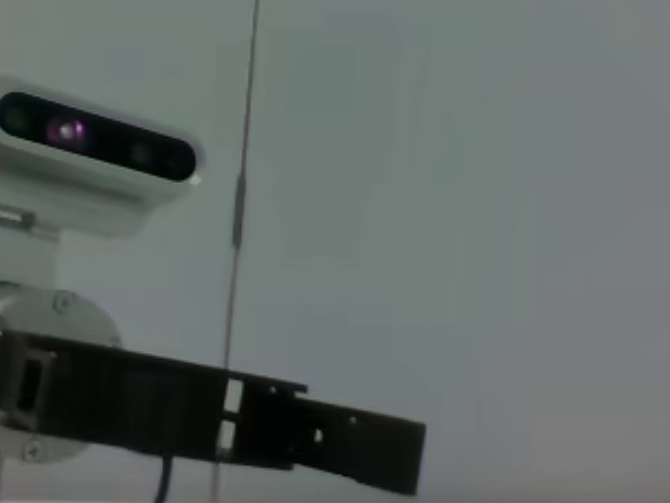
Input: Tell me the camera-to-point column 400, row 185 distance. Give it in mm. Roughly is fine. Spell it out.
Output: Eight hundred twenty-one millimetres.
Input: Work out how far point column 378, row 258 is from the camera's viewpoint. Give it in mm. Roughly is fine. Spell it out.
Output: Eight hundred twenty-nine millimetres.
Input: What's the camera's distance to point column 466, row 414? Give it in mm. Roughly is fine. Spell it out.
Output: Eight hundred sixty-two millimetres.
